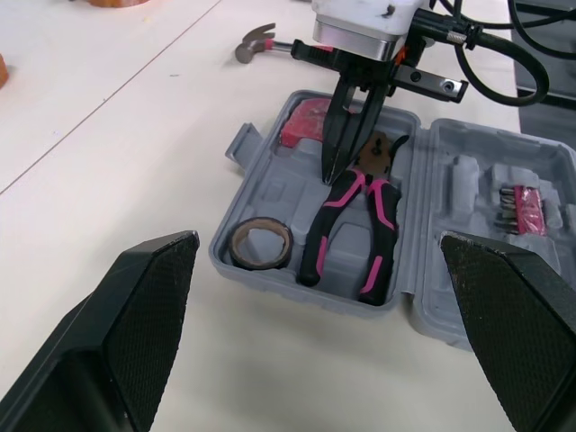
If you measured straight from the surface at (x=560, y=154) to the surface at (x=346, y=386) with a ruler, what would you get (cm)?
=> It's about 26.3 centimetres.
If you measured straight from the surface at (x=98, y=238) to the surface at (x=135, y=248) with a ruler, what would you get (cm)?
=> It's about 19.3 centimetres.
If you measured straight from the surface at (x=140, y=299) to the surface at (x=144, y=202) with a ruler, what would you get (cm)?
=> It's about 21.6 centimetres.
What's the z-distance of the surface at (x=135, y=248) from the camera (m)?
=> Estimated at 0.079 metres.
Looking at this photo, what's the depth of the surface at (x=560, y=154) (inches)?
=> Looks like 11.5 inches.
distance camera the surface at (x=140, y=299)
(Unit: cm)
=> The depth is 6.6 centimetres.
